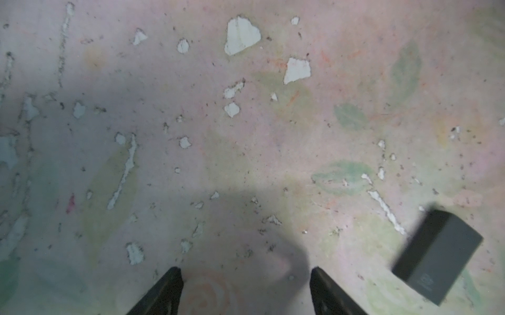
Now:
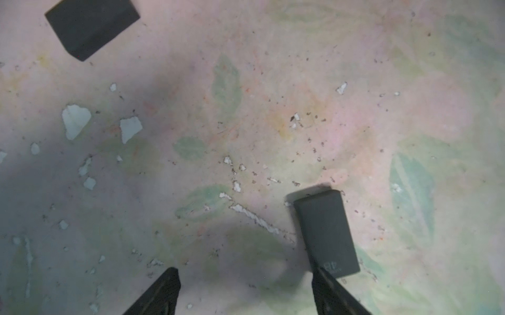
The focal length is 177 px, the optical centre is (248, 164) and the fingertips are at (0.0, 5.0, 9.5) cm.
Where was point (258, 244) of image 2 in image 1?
[381, 238]
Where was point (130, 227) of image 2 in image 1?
[259, 173]
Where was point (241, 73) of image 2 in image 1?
[423, 65]
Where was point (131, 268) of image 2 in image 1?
[245, 217]
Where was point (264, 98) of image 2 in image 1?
[435, 99]
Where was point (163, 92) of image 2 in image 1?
[344, 49]
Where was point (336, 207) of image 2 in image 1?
[474, 235]
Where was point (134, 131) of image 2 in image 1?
[300, 75]
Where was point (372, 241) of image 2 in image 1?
[481, 271]
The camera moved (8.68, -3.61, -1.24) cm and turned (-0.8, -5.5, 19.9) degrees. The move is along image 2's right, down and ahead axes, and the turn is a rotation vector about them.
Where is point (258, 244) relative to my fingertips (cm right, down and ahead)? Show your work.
Match in image 1: (381, 238)
Lens distortion: small
Corrected for the turn = (381, 238) rotated by (0.8, 5.5, -19.9) degrees = (428, 185)
Disparity in x = 428 - 258 = 170 px
Pixels from centre = 428 - 248 = 180 px
Depth = (focal length * move right - pixels from centre * move ahead) / disparity = (177 * 8.68 - 180 * (-1.24)) / 170 = (1536.36 - (-223.2)) / 170 = 1759.56 / 170 = 10.4 cm
Right of the camera ~ 0.6 cm
Down from the camera ~ 4.4 cm
From the fingertips = (right, down, depth) - fingertips = (0.6, 4.4, 10.4) - (0.0, 5.0, 9.5) = (0.6, -0.6, 0.9) cm
Between the fingers? maybe
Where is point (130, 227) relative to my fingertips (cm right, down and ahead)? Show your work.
Match in image 1: (259, 173)
Lens distortion: small
Corrected for the turn = (259, 173) rotated by (0.8, 5.5, -19.9) degrees = (278, 163)
Disparity in x = 278 - 130 = 148 px
Pixels from centre = 278 - 248 = 30 px
Depth = (focal length * move right - pixels from centre * move ahead) / disparity = (177 * 8.68 - 30 * (-1.24)) / 148 = (1536.36 - (-37.2)) / 148 = 1573.56 / 148 = 10.6 cm
Right of the camera ~ -7.0 cm
Down from the camera ~ 3.5 cm
From the fingertips = (right, down, depth) - fingertips = (-7.0, 3.5, 10.6) - (0.0, 5.0, 9.5) = (-7.0, -1.5, 1.1) cm
Between the fingers? no
